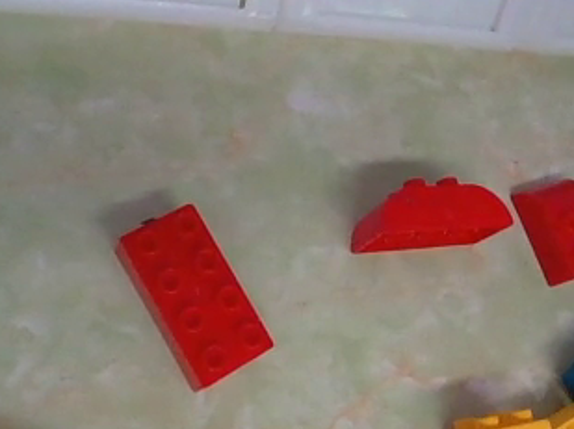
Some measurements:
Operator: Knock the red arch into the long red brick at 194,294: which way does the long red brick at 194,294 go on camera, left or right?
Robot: left
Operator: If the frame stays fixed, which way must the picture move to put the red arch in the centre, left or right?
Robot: left
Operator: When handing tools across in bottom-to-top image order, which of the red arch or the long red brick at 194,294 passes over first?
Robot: the long red brick
